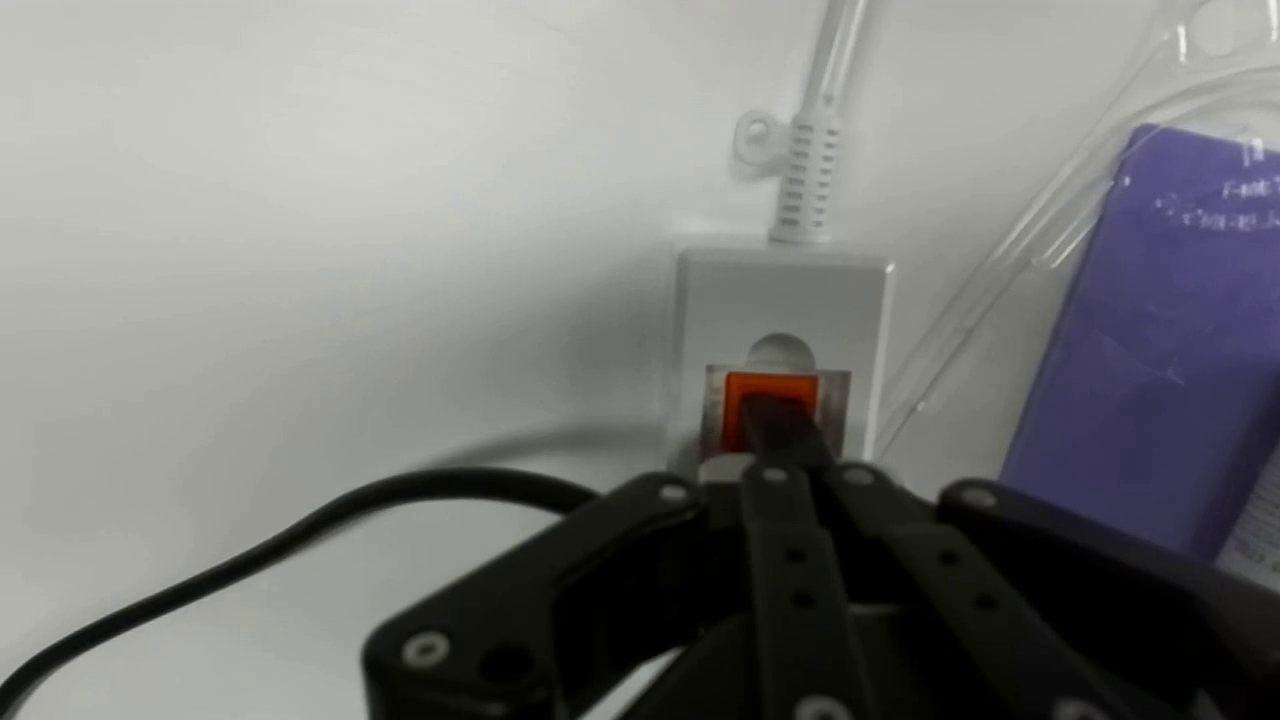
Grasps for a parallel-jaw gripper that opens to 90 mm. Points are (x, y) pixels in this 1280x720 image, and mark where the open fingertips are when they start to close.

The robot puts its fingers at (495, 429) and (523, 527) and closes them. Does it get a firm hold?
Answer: Yes

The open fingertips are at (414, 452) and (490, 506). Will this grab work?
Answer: No

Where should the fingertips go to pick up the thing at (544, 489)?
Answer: [[448, 429], [468, 526]]

